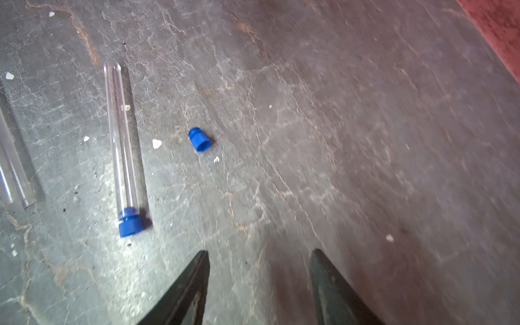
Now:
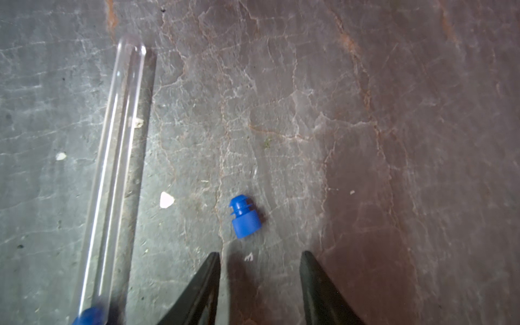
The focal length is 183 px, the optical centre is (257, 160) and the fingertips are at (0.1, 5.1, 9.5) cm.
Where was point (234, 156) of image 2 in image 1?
[191, 108]
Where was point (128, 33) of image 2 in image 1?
[107, 60]
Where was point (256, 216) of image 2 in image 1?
[204, 135]
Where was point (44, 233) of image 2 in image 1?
[88, 181]
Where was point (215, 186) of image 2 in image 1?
[184, 127]
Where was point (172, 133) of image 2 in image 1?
[149, 107]
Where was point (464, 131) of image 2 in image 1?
[332, 53]
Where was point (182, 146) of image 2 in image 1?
[158, 112]
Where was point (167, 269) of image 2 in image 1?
[168, 180]
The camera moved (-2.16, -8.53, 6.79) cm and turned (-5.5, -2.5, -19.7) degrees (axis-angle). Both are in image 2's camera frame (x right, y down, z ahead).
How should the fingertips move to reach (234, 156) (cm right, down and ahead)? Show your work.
In image 1: (191, 108)
Lens distortion: small
With the camera's turn undone = (191, 108) rotated by (5.5, 2.5, 19.7) degrees = (222, 71)
Parallax in y = 71 - 156 = -85 px
Pixels from centre = 71 - 160 = -89 px
Depth = (focal length * move down - pixels from centre * move ahead) / parallax = (183 * (-8.53) - (-89) * 6.79) / (-85) = (-1560.99 - (-604.31)) / (-85) = -956.68 / (-85) = 11.3 cm
Right of the camera = (x - centre x) * depth / focal length = (234 - 257) * 11.3 / 183 = -1.4 cm
Down from the camera = (y - centre y) * depth / focal length = (156 - 160) * 11.3 / 183 = -0.2 cm
Offset = (right, down, depth) - fingertips = (-1.4, -0.2, 11.3) - (0.1, 5.1, 9.5) = (-1.5, -5.3, 1.8) cm
Between the fingers? no
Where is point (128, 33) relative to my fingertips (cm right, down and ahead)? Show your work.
In image 1: (107, 60)
Lens distortion: small, but non-square pixels can throw off triangulation
Estimated depth ~ 12.0 cm
Right of the camera ~ -8.5 cm
Down from the camera ~ -7.8 cm
Offset = (right, down, depth) - fingertips = (-8.5, -7.8, 12.0) - (0.1, 5.1, 9.5) = (-8.6, -12.9, 2.5) cm
Between the fingers? no
